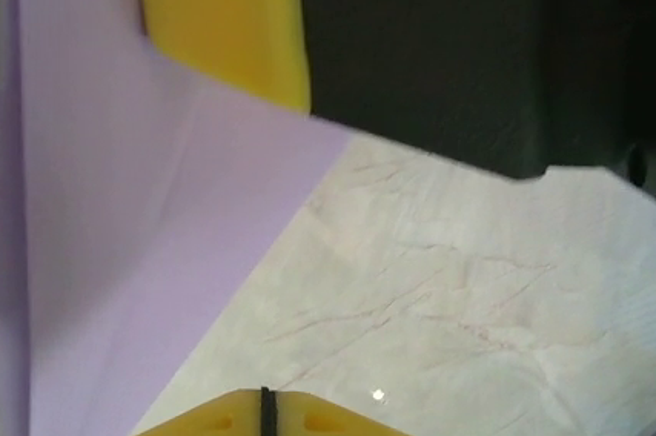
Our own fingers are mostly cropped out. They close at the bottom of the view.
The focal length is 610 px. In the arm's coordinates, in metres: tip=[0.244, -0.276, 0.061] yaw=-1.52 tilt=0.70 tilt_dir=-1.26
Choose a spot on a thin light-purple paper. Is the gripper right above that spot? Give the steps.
Thin light-purple paper: pixel (166, 178)
Going straight down, the gripper lands at: (132, 318)
Gap right in the image ≈ 0.009 m
Gap up in the image ≈ 0.029 m
Image right, in the arm's axes = (cos(yaw), sin(yaw)) = (cos(-1.52), sin(-1.52)) = (0.051, -0.999)
Image up, in the arm's axes = (-sin(yaw), cos(yaw)) = (0.999, 0.051)
Move = gap right × image right + gap up × image up = 0.009 × (0.051, -0.999) + 0.029 × (0.999, 0.051) = (0.029, -0.008) m
New position = tip + move = (0.244, -0.276) + (0.029, -0.008) = (0.273, -0.284) m
Distance to move = √(0.029² + (-0.008)²) = 0.030 m
Lined up (within 0.02 m)? 0.030 ≥ 0.02, so no
